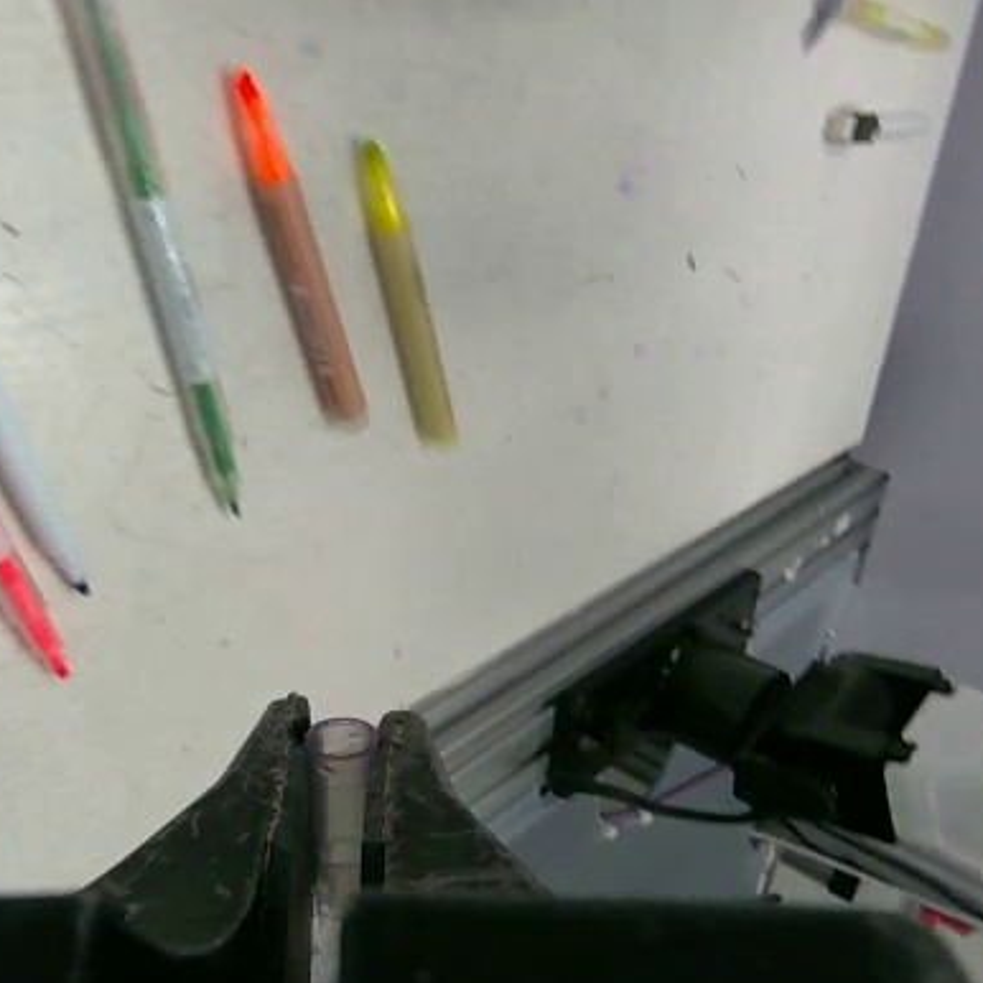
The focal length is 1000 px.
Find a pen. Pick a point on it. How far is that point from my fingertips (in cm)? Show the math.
Where the fingertips would meet: pixel (355, 731), depth ~ 14.9 cm
Pen: pixel (385, 215), depth ~ 29.1 cm
Ahead = object depth - fingertip depth = 29.1 - 14.9 = 14.2 cm
Right of the fingertips ~ 0.4 cm
Down from the fingertips ~ -13.5 cm
Straight-line distance = sqrt(ahead**2 + right**2 + down**2) = sqrt(14.2**2 + 0.4**2 + (-13.5)**2) = 19.6 cm
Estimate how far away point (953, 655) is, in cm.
74.6
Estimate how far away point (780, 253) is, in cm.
49.3
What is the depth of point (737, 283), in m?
0.473
